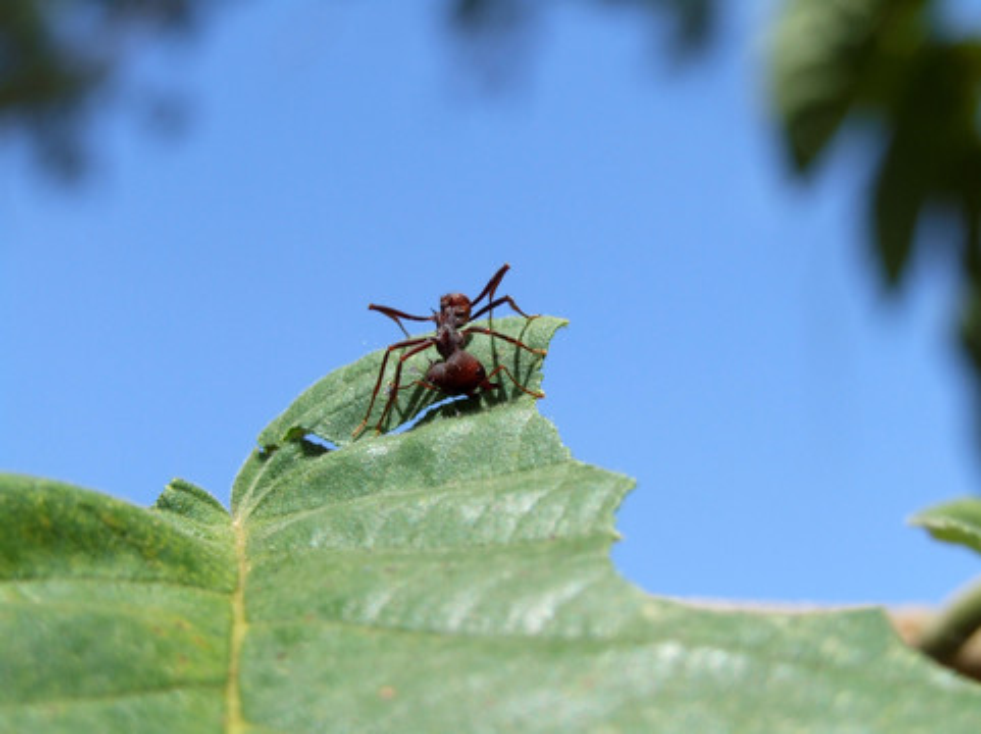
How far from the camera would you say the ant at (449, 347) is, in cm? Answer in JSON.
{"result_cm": 11.7}
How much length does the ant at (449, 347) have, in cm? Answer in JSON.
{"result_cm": 1.4}
